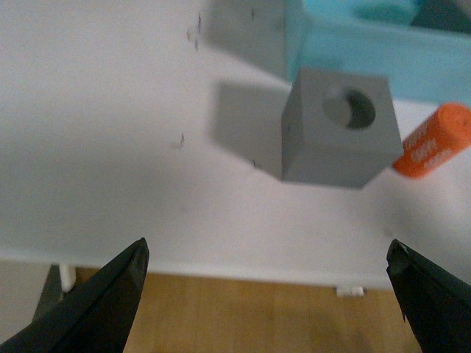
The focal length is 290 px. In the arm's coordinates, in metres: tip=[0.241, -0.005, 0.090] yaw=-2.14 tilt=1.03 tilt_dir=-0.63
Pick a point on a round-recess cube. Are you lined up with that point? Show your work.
Round-recess cube: pixel (340, 129)
Spot straight below the gripper: (220, 303)
Error right in the image ≈ 0.095 m
Error up in the image ≈ 0.137 m
Image right, in the arm's axes = (cos(yaw), sin(yaw)) = (cos(-2.14), sin(-2.14)) = (-0.539, -0.842)
Image up, in the arm's axes = (-sin(yaw), cos(yaw)) = (0.842, -0.539)
Move = error right × image right + error up × image up = 0.095 × (-0.539, -0.842) + 0.137 × (0.842, -0.539) = (0.064, -0.154) m
Target = tip + move = (0.241, -0.005) + (0.064, -0.154) = (0.305, -0.159) m
Distance to move = √(0.064² + (-0.154)²) = 0.167 m
Lined up (within 0.02 m)? 0.167 ≥ 0.02, so no
